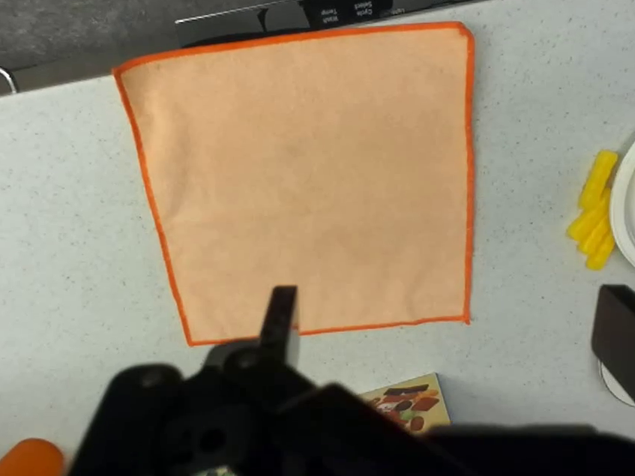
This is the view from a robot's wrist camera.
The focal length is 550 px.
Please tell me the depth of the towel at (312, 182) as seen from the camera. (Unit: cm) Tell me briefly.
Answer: 47.5 cm, roughly.
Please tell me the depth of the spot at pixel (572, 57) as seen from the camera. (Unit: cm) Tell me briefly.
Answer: 42.7 cm, roughly.
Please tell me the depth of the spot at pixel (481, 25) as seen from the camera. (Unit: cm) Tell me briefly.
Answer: 41.8 cm, roughly.
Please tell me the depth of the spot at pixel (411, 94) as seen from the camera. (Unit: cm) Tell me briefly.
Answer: 44.0 cm, roughly.
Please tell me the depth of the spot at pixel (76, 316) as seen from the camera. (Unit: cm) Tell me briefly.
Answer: 53.7 cm, roughly.
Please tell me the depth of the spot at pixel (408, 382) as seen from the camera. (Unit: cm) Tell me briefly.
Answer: 56.2 cm, roughly.
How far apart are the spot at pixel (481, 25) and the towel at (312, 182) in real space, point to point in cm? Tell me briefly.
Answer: It comes to 18.3 cm.
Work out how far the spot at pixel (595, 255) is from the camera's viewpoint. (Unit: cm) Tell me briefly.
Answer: The camera is 49.4 cm from the spot at pixel (595, 255).
